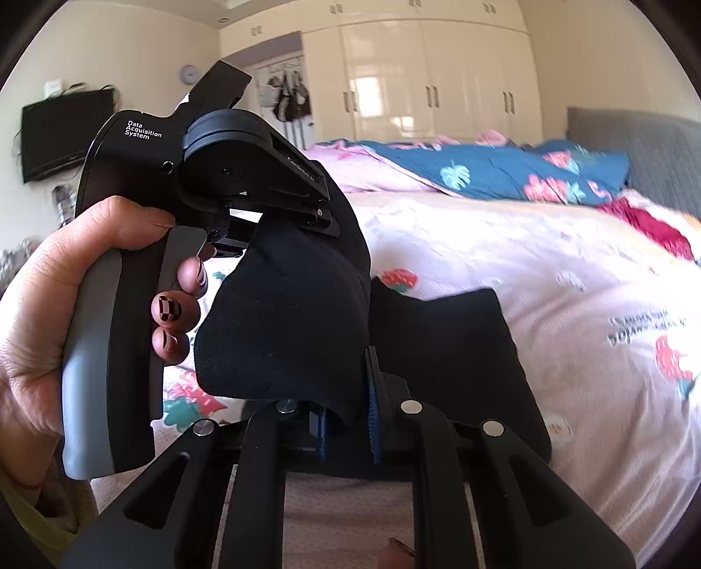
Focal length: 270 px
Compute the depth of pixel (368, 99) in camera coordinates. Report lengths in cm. 212.2
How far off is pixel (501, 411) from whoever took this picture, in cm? 16.3
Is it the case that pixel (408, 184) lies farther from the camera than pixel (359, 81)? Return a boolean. false
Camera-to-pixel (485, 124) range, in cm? 201.0
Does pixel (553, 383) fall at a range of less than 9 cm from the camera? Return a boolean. false
